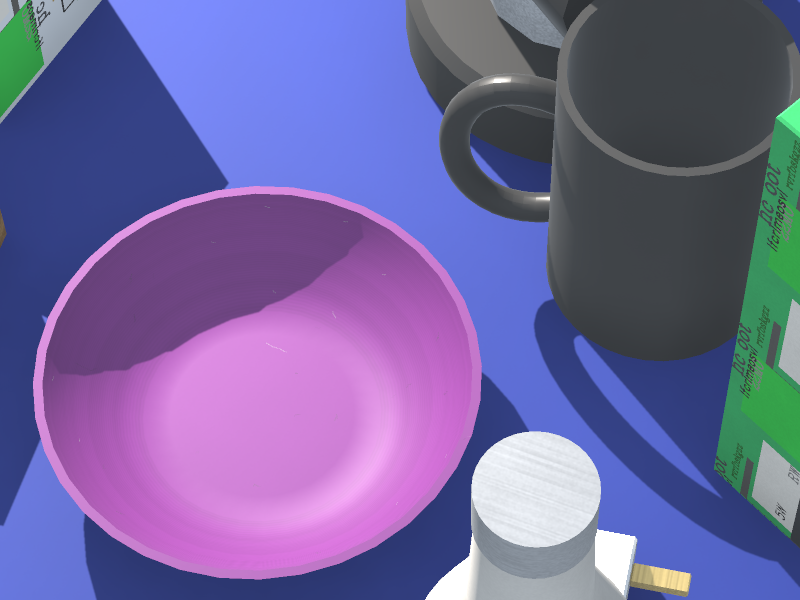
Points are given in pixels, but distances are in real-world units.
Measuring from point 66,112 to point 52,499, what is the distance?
0.150 metres

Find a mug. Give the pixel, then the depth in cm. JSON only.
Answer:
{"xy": [624, 214], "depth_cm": 87.0}

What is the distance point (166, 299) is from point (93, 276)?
0.092ft

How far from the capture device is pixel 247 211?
37.13 inches

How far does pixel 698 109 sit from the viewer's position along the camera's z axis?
3.072ft

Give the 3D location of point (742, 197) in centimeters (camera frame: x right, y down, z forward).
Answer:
(10.4, -3.1, 86.4)

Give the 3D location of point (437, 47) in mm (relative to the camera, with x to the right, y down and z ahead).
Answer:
(13, -86, 966)

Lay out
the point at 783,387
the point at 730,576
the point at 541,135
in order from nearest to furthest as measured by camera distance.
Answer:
the point at 783,387, the point at 730,576, the point at 541,135

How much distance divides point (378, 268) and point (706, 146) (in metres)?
0.117

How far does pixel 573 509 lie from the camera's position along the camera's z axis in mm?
657

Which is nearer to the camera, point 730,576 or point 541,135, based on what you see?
point 730,576

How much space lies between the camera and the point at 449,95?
3.203 ft

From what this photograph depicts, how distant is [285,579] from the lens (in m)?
0.903

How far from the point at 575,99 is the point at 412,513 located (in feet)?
0.465

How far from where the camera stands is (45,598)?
901 mm

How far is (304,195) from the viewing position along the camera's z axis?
940mm

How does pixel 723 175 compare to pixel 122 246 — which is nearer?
pixel 723 175

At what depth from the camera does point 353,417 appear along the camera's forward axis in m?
0.927
